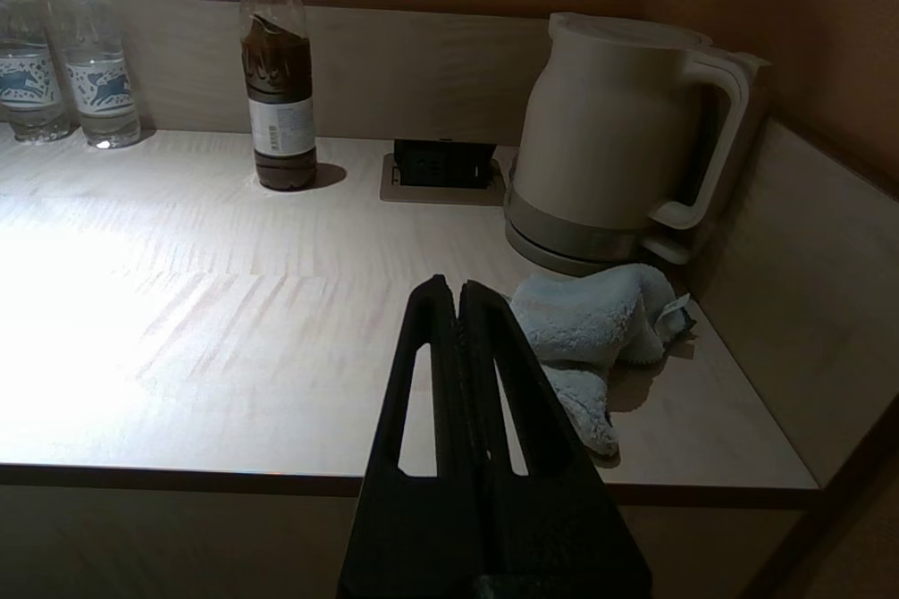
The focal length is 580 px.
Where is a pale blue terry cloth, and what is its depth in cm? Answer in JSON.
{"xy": [601, 318], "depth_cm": 35.0}
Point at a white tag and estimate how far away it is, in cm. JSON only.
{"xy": [280, 122], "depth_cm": 56.0}
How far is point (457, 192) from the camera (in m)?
0.62
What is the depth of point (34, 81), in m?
0.64
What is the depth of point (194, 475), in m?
0.32
